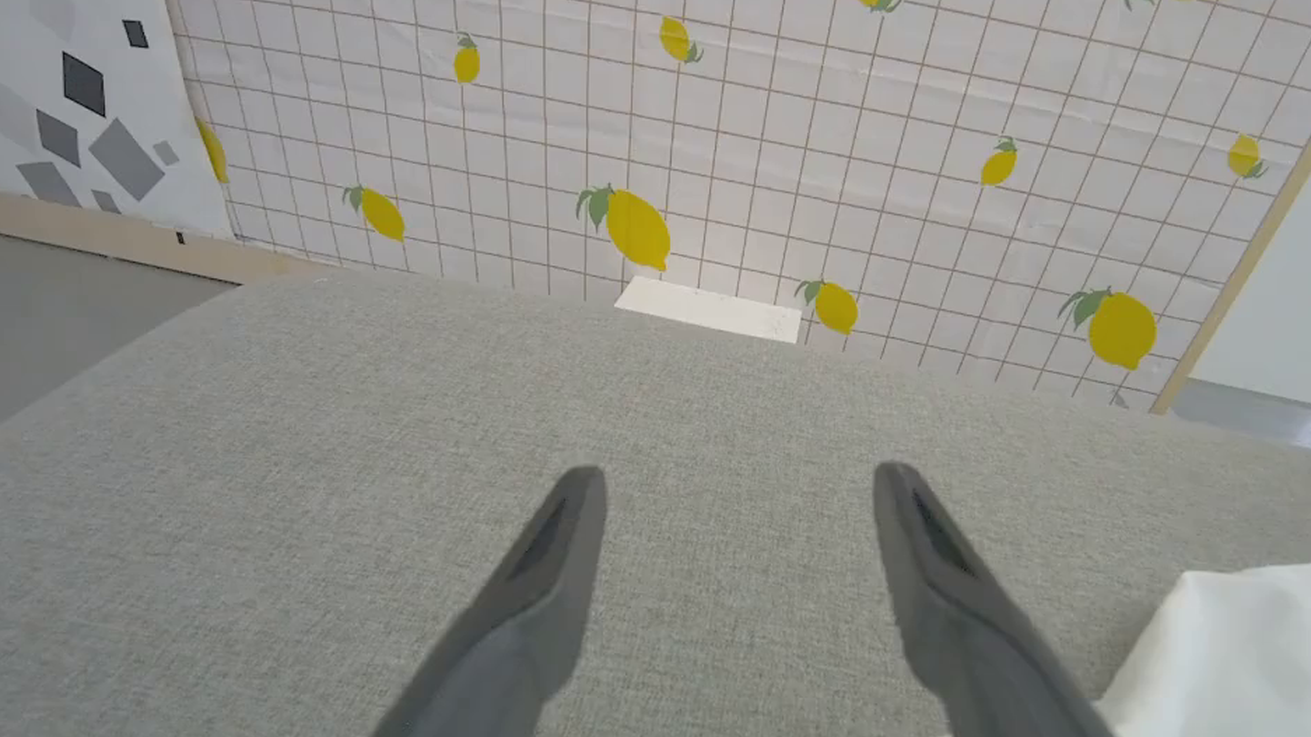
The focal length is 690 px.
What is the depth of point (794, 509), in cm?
24.4
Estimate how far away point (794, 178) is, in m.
0.785
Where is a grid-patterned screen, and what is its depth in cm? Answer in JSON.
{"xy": [801, 101], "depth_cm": 73.6}
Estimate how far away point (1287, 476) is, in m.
0.315
